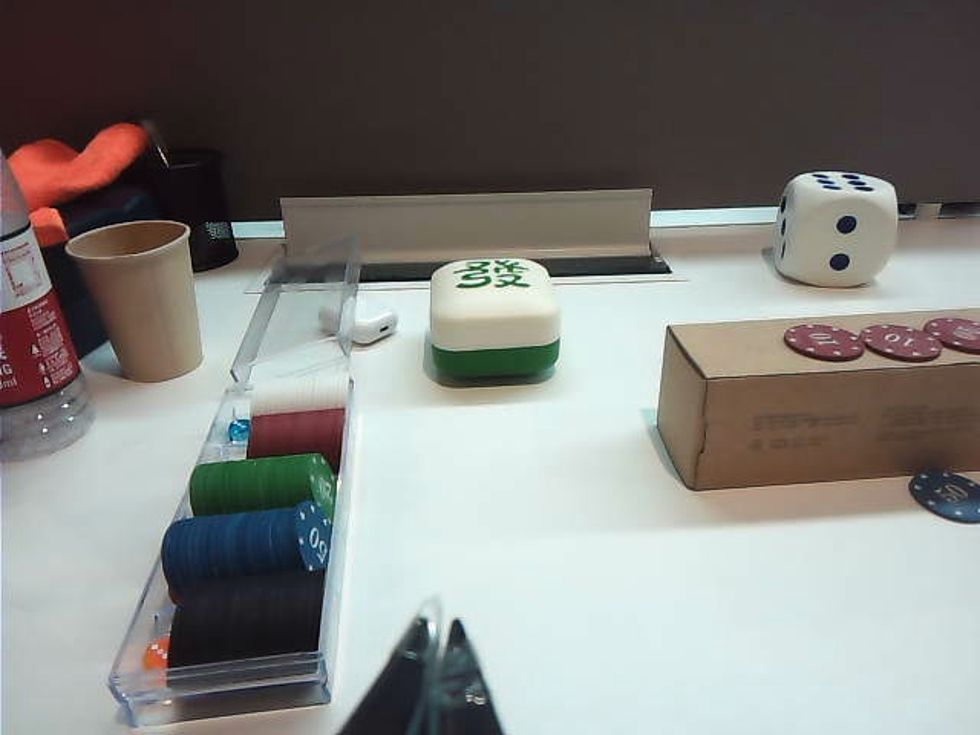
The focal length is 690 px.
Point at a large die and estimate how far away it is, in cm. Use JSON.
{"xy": [838, 218], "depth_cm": 57.7}
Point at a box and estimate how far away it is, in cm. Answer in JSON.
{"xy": [754, 412], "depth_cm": 34.9}
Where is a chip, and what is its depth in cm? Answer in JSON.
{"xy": [815, 340], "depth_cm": 36.7}
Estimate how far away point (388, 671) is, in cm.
27.2
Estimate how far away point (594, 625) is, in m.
0.294
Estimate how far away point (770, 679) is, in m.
0.269
